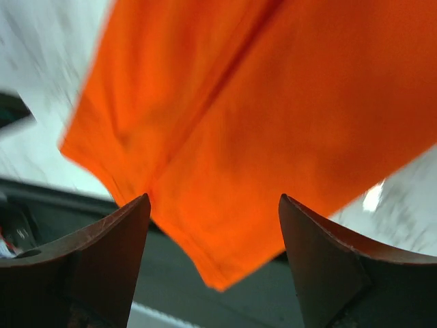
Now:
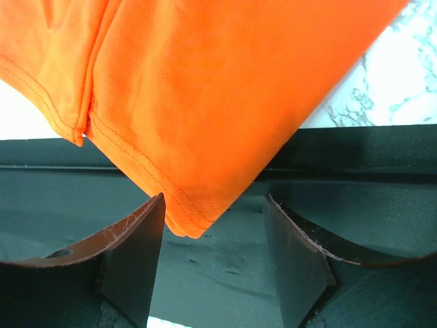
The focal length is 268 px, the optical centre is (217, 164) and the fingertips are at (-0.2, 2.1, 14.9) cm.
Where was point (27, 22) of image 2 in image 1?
[98, 130]
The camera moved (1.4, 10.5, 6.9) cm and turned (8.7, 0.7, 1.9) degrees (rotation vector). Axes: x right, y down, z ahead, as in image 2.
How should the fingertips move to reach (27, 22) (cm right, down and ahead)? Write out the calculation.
Match in image 1: (98, 130)
Lens distortion: small
Corrected for the turn = (98, 130) rotated by (-8.7, -0.7, -1.9) degrees = (94, 175)
Disparity in y = 175 − 22 = 153 px
Pixels from centre = 175 − 164 = 11 px
Depth = (focal length × move down − pixels from centre × move ahead) ÷ disparity = (268 × 10.5 − 11 × 6.9) ÷ 153 = (2814 − 75.9) ÷ 153 = 2738.1 ÷ 153 = 17.9 cm
Right of the camera ≈ -12.9 cm
Down from the camera ≈ -9.6 cm
Offset = (right, down, depth) − fingertips = (-12.9, -9.6, 17.9) − (-0.2, 2.1, 14.9) = (-12.7, -11.7, 3.0) cm
Between the fingers? no
